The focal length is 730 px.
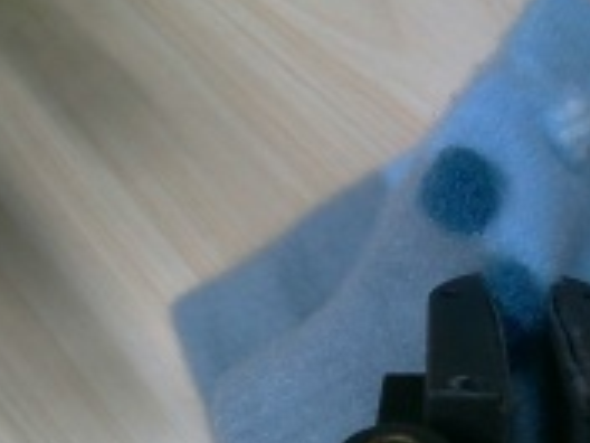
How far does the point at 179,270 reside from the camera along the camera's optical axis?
0.706ft

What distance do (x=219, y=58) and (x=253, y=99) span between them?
0.02 meters

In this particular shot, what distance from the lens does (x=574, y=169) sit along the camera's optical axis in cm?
9.6

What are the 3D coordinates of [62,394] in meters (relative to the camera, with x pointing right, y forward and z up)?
(-0.062, 0.212, -0.048)

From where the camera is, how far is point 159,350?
20.8 centimetres

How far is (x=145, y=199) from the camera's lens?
227mm

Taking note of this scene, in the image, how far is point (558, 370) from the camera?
7.7cm

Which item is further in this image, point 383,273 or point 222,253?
point 222,253

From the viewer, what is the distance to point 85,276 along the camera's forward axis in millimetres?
223

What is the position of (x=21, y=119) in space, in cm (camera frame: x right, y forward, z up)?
(-8.3, 25.1, 3.1)

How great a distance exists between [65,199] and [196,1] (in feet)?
0.25

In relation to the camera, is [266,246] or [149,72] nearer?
[266,246]

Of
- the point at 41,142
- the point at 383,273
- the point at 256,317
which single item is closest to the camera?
the point at 383,273

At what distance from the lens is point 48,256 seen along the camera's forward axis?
23.0cm

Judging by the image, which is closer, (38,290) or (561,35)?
(561,35)

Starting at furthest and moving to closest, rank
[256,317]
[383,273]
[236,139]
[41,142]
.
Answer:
[41,142] → [236,139] → [256,317] → [383,273]

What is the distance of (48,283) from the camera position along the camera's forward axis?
22.6 cm

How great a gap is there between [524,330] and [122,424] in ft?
0.46

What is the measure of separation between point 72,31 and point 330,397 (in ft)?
0.66

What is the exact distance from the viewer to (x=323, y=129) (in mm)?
218

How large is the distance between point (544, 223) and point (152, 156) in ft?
0.52

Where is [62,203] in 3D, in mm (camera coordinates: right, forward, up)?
(-67, 235, 5)

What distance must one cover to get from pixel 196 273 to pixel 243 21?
3.25 inches
